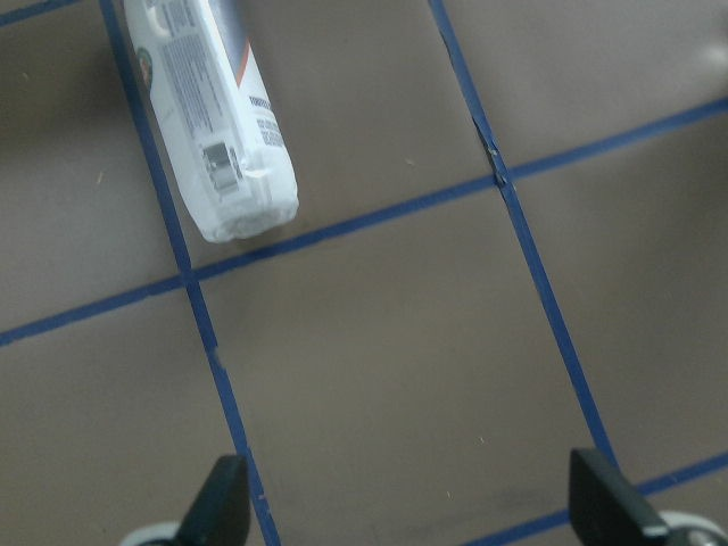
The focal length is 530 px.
Relative to the camera, the point at (375,503) sits at a depth of 0.364 metres.
The distance between the lens and the point at (64,278) is 0.380 metres.
The point at (556,121) lies at roughly 0.393 metres from the camera.
The point at (421,303) is at a depth of 0.378 metres.
The straight-line distance between the point at (118,477) and the point at (375,503) is 0.179 metres.
